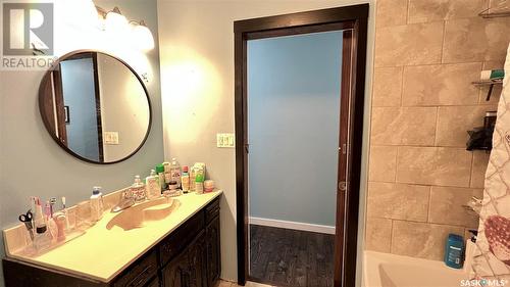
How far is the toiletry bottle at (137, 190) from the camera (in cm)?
155.1
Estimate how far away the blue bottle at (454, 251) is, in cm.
117.2
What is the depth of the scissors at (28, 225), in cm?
99.4
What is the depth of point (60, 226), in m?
1.079
